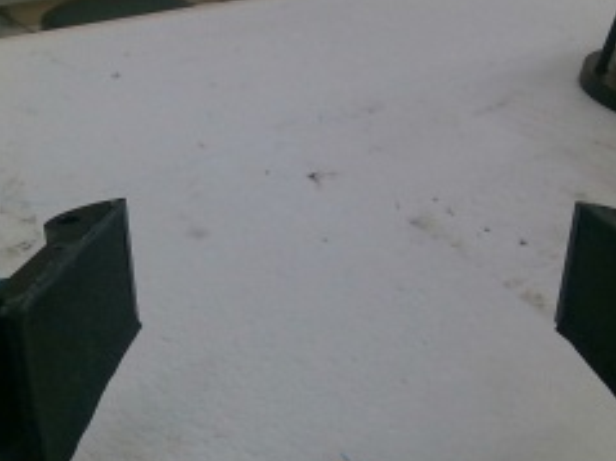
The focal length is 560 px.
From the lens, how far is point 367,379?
159 millimetres

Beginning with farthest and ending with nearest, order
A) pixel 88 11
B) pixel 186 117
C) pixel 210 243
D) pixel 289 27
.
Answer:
pixel 88 11, pixel 289 27, pixel 186 117, pixel 210 243

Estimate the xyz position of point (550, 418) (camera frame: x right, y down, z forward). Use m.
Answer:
(0.065, 0.051, 0.152)

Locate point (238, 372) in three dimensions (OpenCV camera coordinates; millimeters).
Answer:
(-20, 40, 159)

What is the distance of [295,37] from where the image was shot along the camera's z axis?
390mm

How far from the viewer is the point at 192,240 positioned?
0.205 m

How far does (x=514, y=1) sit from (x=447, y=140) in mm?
291

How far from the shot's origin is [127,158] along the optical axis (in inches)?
9.83

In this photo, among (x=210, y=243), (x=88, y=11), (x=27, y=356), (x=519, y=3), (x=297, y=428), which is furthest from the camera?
(x=88, y=11)

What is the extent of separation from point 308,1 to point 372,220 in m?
0.308

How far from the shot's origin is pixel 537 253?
209 millimetres

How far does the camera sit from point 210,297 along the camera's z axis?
0.182 m

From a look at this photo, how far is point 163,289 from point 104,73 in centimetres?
19.7

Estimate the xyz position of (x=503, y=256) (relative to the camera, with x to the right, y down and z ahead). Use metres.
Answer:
(0.071, 0.009, 0.206)

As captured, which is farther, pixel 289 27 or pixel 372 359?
pixel 289 27

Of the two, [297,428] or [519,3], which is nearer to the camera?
[297,428]

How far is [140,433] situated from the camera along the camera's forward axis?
0.141 meters

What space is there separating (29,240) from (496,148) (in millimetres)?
210

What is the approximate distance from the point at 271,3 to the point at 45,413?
437mm

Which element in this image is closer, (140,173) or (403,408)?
(403,408)

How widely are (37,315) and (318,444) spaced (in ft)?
0.316

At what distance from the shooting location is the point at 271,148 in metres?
0.262

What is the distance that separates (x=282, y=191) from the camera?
233 millimetres
